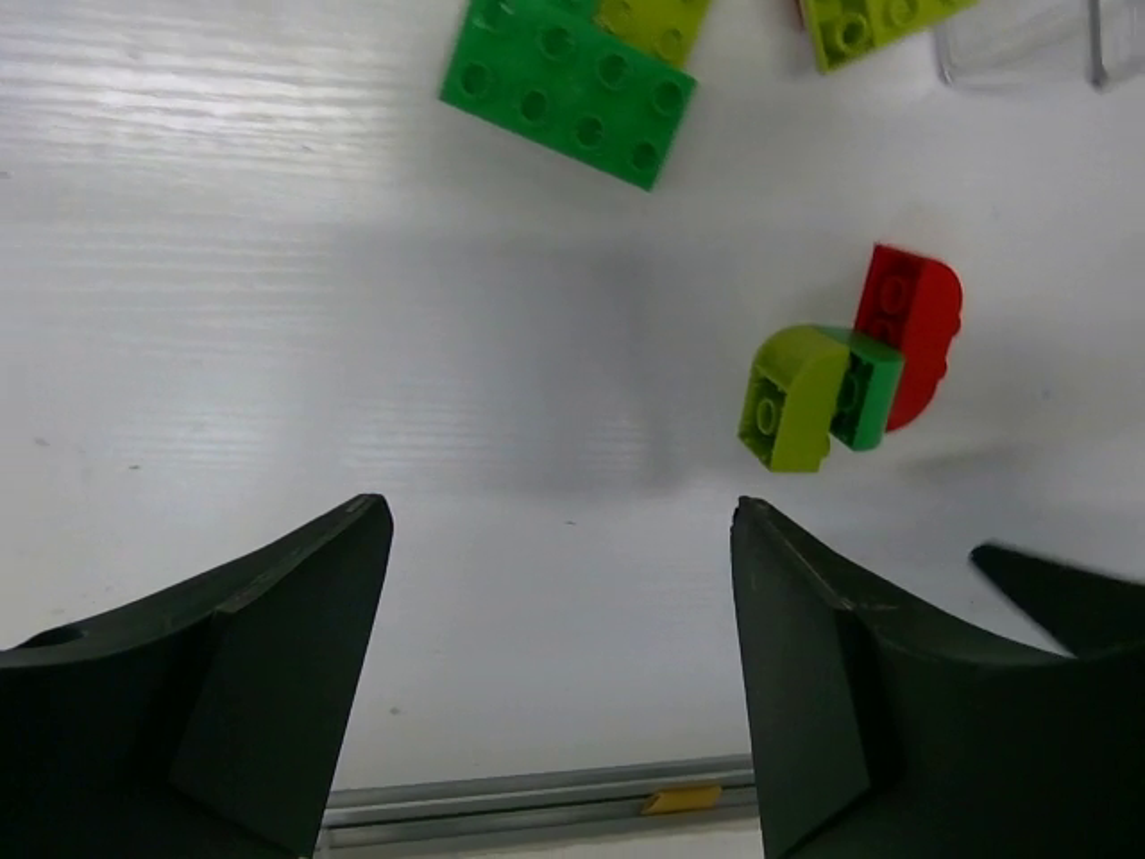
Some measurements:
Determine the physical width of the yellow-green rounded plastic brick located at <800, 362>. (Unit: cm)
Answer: 3.3 cm
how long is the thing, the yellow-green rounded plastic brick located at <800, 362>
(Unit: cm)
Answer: 5.4 cm
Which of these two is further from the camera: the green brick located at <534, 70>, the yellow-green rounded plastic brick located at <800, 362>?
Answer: the yellow-green rounded plastic brick
